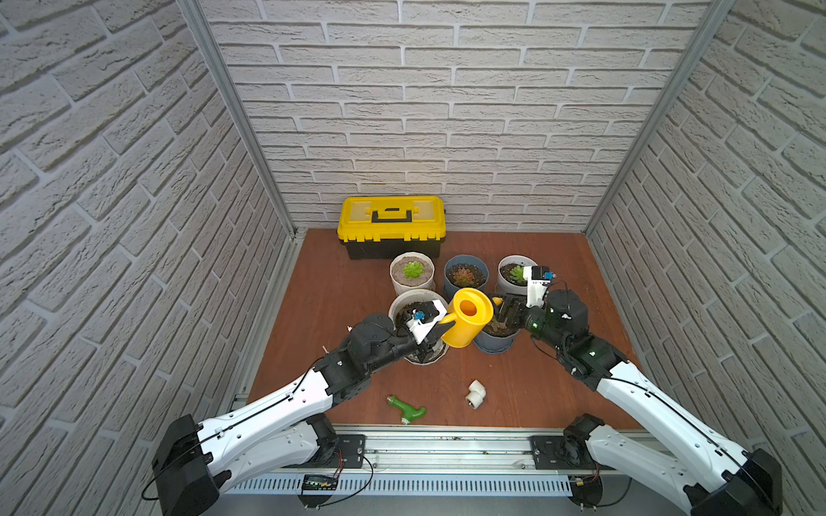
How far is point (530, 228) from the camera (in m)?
1.264
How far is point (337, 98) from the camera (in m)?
0.876
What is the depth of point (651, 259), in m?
0.922
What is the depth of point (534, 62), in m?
0.806
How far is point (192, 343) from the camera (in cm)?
73.6
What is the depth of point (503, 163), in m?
1.038
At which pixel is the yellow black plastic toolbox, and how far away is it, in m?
(371, 227), 1.017 m
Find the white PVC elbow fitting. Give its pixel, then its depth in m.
(477, 392), 0.821 m
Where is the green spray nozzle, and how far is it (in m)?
(409, 414), 0.799 m
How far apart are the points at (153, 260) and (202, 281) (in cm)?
15.2
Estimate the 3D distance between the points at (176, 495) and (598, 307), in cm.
109.2
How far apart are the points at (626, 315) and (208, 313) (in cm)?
125.1
